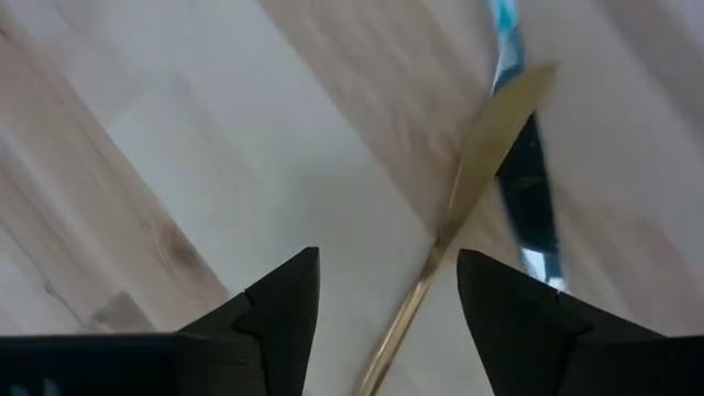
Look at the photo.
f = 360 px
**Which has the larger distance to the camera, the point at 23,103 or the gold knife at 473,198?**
The point at 23,103.

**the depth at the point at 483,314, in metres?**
0.088 m.

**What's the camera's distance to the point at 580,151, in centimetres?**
12.4 cm.

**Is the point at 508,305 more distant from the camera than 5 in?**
Nope.

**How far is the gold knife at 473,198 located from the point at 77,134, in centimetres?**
17.0 cm.

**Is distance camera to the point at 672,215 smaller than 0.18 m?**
Yep.

